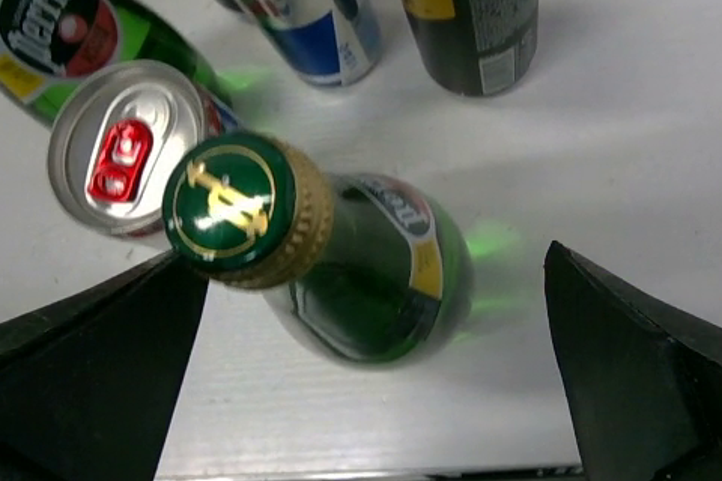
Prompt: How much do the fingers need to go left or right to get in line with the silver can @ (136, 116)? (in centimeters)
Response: 6.9 cm left

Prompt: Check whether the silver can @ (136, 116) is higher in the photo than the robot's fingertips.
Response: yes

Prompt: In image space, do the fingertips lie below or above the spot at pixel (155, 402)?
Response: above

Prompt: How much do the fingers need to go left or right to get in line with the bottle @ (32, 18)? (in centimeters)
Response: 11.4 cm left

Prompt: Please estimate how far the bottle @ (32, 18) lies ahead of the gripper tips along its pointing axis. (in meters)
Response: 0.083 m

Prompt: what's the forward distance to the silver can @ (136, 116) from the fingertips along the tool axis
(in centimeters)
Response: 4.3 cm

